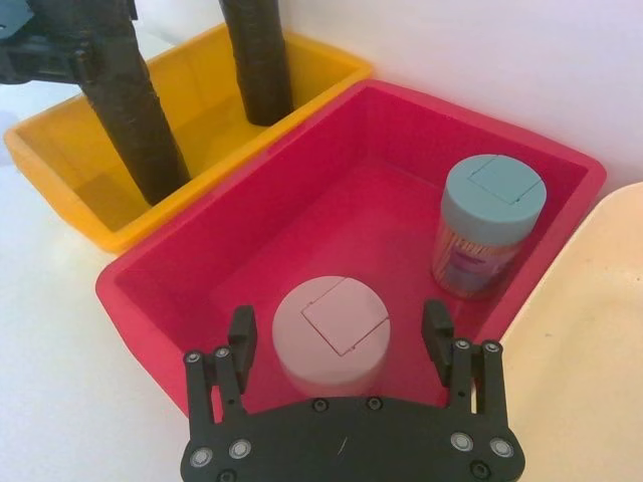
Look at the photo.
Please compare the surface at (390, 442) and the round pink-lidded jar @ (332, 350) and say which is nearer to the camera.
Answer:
surface at (390, 442)
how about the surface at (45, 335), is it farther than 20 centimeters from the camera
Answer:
Yes.
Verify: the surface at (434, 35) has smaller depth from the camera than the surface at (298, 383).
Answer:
No.
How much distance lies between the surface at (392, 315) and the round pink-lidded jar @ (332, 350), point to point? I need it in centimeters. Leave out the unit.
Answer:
9.8
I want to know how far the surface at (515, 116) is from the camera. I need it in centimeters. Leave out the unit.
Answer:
26.5
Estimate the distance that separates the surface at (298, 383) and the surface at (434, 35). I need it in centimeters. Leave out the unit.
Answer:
24.4
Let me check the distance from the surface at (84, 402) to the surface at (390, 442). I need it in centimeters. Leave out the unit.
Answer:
22.1
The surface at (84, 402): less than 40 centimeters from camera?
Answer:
Yes.
